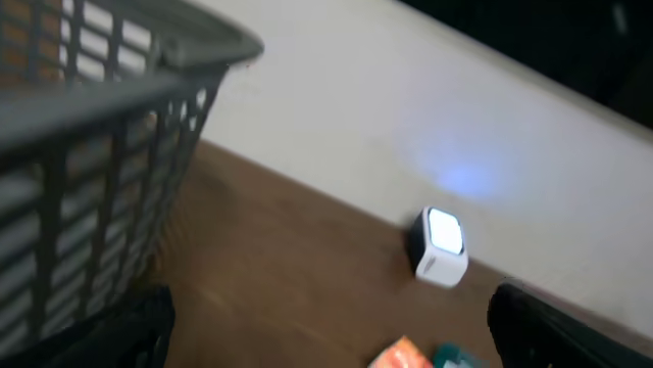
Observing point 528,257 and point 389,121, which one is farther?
point 528,257

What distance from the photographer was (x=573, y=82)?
23.52 inches

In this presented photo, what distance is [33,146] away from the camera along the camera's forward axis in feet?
0.269

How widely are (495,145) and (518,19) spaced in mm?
217

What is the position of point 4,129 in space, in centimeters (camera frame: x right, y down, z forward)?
(-7.4, -1.3, 7.5)

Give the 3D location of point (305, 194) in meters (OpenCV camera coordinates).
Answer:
(-0.046, 0.020, 0.654)

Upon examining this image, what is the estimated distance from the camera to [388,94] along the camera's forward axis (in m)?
0.600

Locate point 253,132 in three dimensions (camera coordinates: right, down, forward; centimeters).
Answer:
(-14.8, -10.2, 65.3)

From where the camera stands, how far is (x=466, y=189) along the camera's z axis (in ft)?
2.175

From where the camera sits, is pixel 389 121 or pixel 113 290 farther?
pixel 389 121

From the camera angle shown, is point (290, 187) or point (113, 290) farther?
point (290, 187)

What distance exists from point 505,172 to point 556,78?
0.619 ft

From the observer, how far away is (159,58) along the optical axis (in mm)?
138

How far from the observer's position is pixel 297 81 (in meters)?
0.604

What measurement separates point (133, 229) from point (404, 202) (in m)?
0.541

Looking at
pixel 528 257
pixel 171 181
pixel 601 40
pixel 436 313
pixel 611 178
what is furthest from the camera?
pixel 528 257

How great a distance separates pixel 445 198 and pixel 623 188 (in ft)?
1.105

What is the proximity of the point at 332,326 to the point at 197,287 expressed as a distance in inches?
6.67

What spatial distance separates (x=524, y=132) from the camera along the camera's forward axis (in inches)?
23.86

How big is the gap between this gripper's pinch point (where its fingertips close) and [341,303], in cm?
38.1

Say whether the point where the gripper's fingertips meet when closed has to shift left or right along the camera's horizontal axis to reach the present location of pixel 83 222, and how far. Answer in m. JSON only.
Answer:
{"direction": "left", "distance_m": 0.120}

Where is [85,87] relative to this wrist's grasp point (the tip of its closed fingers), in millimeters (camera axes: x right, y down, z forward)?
(-76, -64, 9)

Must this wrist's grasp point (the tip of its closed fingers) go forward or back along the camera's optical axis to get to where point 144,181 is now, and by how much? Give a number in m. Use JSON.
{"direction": "forward", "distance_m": 0.113}

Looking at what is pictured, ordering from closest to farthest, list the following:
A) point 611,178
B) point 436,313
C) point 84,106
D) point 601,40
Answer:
point 84,106, point 436,313, point 601,40, point 611,178

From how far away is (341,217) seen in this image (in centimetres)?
64.0

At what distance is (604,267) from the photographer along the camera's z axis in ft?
2.338

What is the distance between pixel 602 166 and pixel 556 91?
17.6cm
